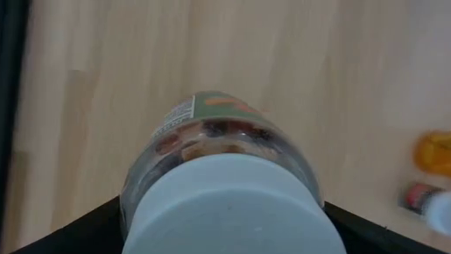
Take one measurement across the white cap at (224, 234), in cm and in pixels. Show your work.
Actual span ≈ 4.5 cm
Opposite edges: (129, 234), (338, 234)
Apparent span = 338 − 129 = 209 px
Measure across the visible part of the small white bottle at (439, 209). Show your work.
Actual span ≈ 3.1 cm
Opposite edges: (434, 230), (444, 191)
Apparent span = √((444 − 434)² + (230 − 191)²) = 40 px
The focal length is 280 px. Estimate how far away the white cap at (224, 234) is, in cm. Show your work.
Depth = focal length × actual span ÷ apparent span = 280 × 4.5 ÷ 209 = 6.0 cm
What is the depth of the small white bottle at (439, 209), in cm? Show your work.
Depth = focal length × actual span ÷ apparent span = 280 × 3.1 ÷ 40 = 21.7 cm
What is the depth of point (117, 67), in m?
0.20
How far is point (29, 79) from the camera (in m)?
0.24
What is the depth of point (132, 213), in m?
0.08
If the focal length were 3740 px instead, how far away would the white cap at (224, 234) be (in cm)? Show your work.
Depth = focal length × actual span ÷ apparent span = 3740 × 4.5 ÷ 209 = 80.5 cm
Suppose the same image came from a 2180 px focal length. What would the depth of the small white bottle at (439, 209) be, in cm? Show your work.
Depth = focal length × actual span ÷ apparent span = 2180 × 3.1 ÷ 40 = 168.9 cm
